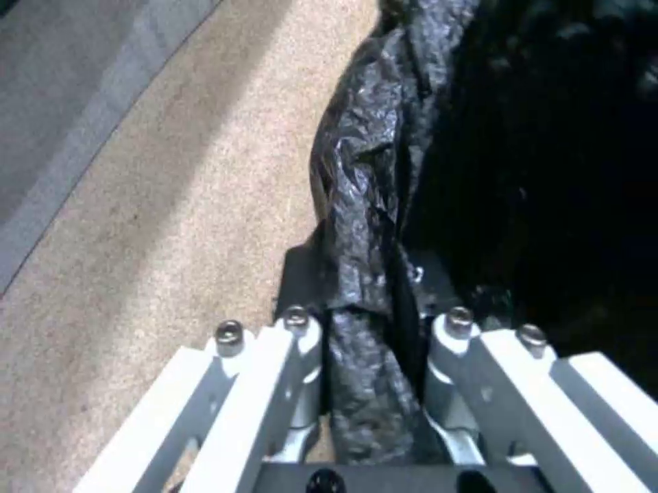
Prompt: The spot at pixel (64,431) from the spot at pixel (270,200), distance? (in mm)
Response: 261 millimetres.

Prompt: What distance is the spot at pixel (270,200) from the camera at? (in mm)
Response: 395 millimetres.

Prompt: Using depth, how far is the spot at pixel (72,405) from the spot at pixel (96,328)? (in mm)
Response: 57 millimetres.

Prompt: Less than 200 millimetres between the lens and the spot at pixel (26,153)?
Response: No.

